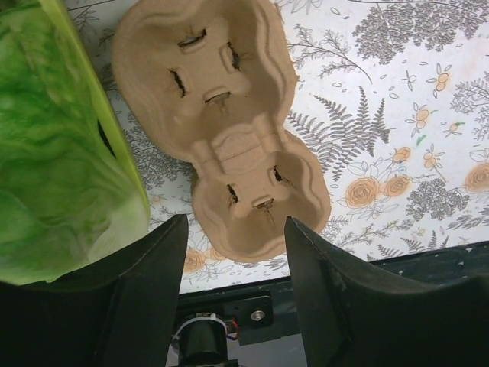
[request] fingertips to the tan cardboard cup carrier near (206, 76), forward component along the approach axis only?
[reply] About 0.127 metres, forward only.
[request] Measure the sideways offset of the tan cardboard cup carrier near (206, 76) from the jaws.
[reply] It's 0.024 metres left.
